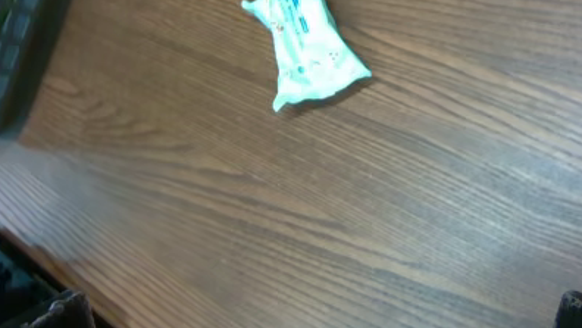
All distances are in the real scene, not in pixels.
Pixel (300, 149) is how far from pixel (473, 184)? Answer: 15.2 cm
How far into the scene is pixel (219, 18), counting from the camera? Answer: 48.8 cm
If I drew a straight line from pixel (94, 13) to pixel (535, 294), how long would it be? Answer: 54.9 cm
